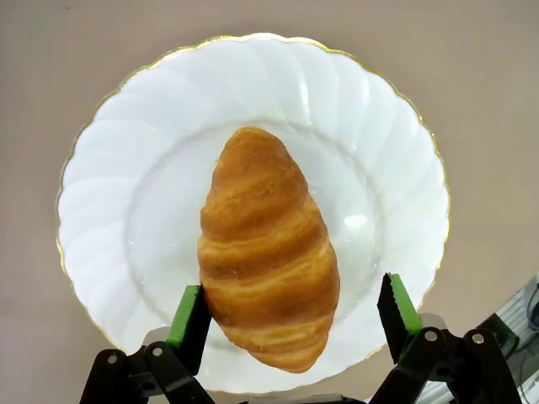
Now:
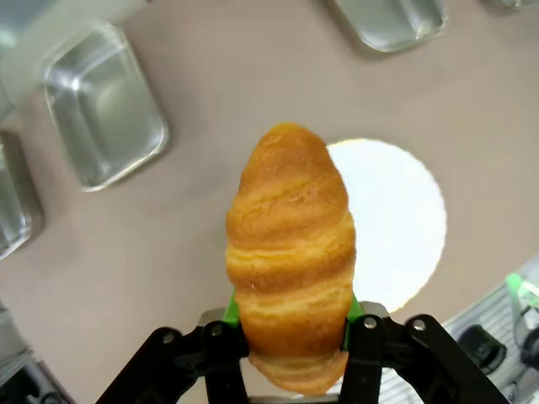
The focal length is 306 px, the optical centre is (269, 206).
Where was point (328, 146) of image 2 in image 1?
[125, 77]
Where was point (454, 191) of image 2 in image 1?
[462, 138]
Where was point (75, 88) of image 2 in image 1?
out of view
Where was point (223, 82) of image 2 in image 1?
out of view
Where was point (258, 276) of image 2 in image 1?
moved
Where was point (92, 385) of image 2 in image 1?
out of view
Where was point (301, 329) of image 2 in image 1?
moved
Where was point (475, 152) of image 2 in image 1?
[498, 56]
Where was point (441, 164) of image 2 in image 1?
[433, 80]
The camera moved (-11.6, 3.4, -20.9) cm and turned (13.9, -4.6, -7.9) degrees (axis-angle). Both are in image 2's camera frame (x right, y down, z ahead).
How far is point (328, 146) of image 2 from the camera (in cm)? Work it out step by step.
Same point in image 1: (125, 77)
Lens distortion: too large to triangulate
Estimated depth ≈ 34.3 cm
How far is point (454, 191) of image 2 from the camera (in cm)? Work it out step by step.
Same point in image 1: (462, 138)
Lens distortion: too large to triangulate
Estimated depth ≈ 36.1 cm
